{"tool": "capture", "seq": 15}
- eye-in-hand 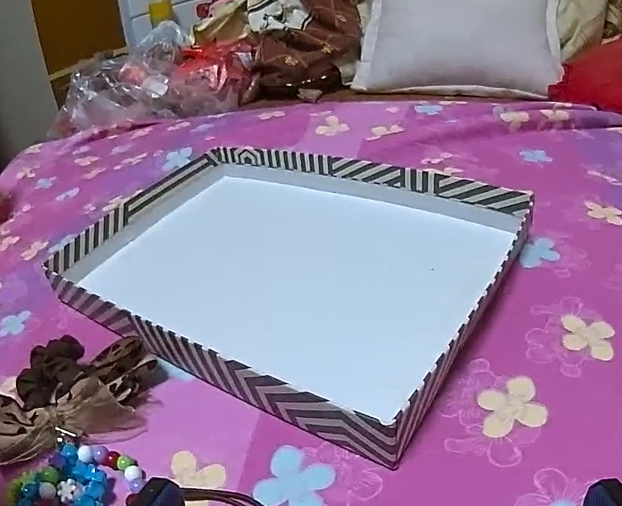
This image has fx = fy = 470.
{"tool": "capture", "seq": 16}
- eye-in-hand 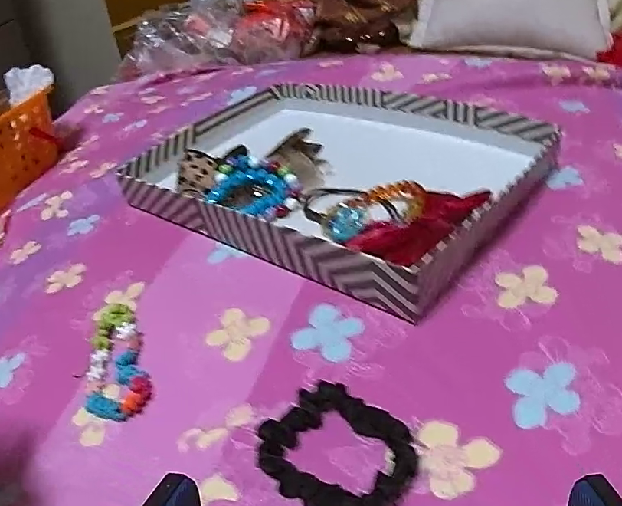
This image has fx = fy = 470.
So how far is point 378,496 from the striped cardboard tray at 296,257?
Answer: Approximately 153 mm.
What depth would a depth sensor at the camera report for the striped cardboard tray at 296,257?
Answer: Approximately 281 mm.
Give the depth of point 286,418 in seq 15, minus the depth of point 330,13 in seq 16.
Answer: -699 mm.
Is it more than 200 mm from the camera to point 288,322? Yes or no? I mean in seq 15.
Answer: Yes.
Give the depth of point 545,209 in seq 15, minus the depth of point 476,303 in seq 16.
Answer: 127 mm.
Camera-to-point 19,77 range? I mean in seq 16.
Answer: Approximately 605 mm.
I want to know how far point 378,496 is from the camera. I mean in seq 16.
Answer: Approximately 162 mm.
